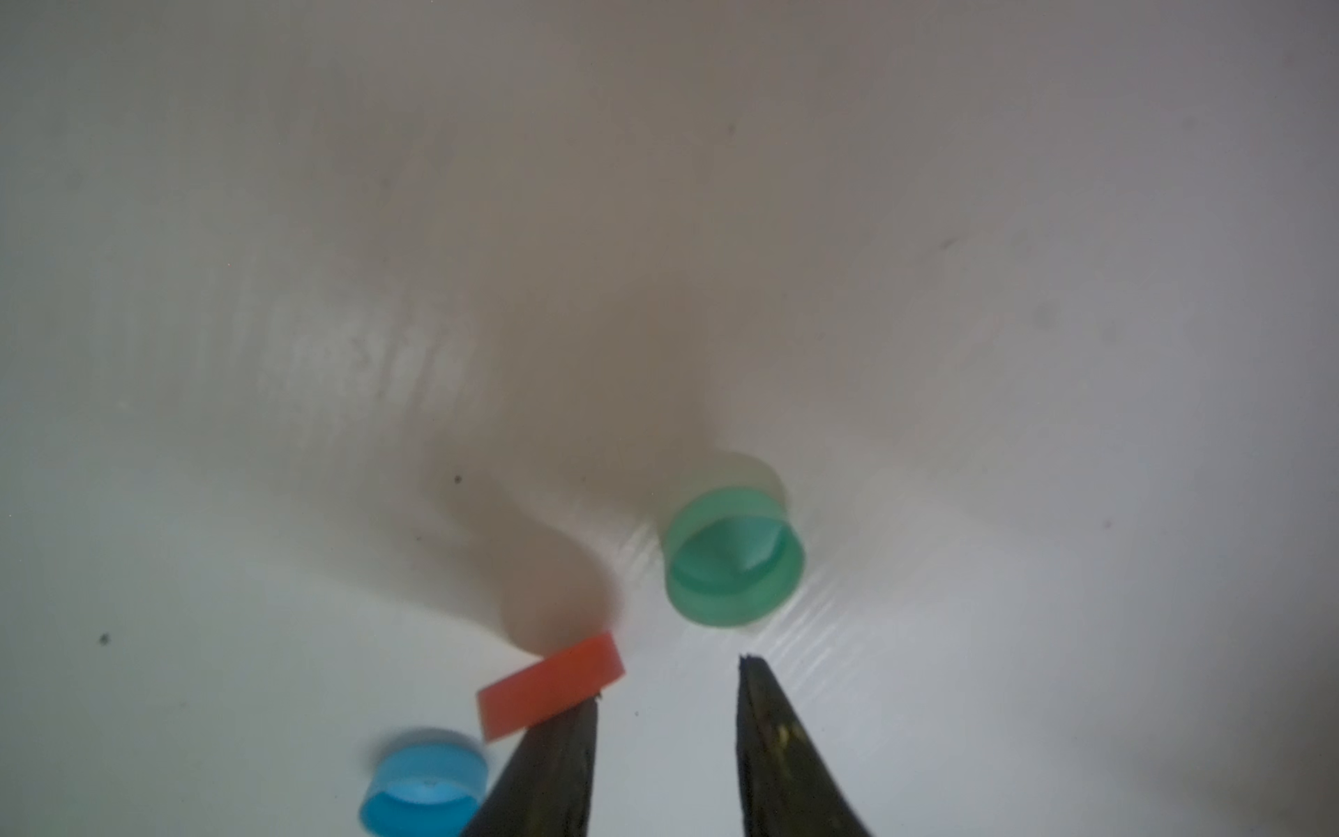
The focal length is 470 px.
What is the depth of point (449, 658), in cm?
9.7
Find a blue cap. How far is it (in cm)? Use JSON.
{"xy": [424, 790], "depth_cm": 11.2}
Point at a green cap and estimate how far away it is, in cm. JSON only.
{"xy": [731, 559], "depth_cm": 9.3}
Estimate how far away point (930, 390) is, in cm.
8.4
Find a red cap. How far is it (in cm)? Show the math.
Location: (551, 684)
Edges: (480, 721), (618, 653)
Size in the image = sqrt((618 - 480)**2 + (721 - 653)**2) = 154 px
Physical size ~ 2.6 cm
Distance from the camera = focal length * physical size / size in the image = 470 * 2.6 / 154 = 7.9 cm
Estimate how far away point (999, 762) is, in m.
0.152
